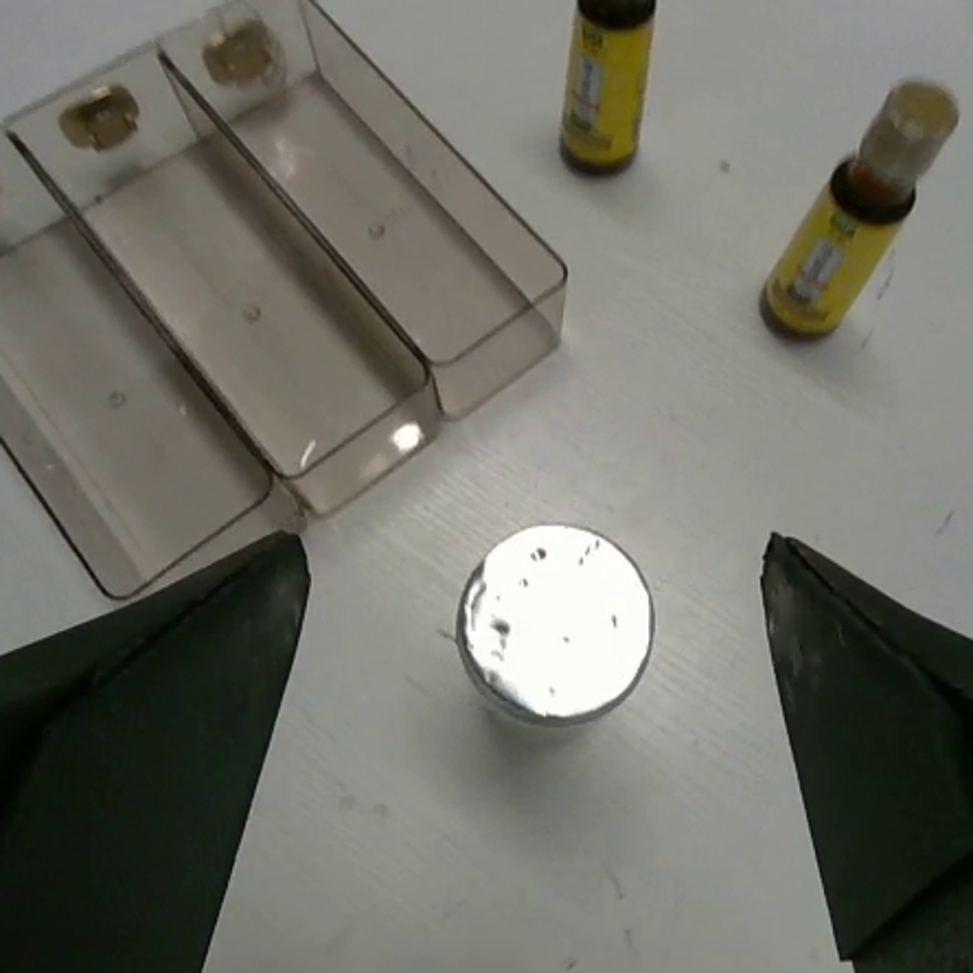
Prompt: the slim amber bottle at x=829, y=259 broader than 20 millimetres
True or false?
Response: True

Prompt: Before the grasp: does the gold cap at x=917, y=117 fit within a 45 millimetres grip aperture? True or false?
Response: True

